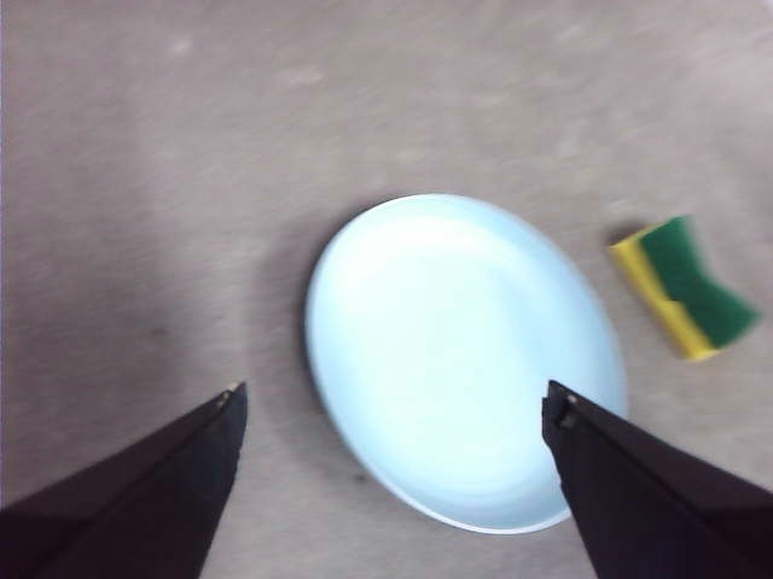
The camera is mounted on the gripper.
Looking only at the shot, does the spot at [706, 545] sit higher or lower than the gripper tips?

Lower

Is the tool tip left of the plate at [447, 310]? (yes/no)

Yes

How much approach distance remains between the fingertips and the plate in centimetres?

20.4 centimetres

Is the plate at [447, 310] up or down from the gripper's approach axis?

Down

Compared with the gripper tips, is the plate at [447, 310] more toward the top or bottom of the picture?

Top

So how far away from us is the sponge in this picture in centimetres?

40.3 centimetres

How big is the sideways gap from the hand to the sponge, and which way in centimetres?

Right by 22.6 centimetres

